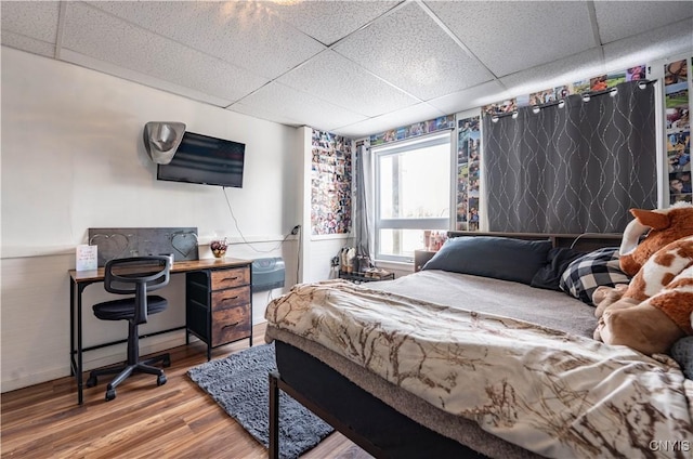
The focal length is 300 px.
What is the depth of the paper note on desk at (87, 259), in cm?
215.6
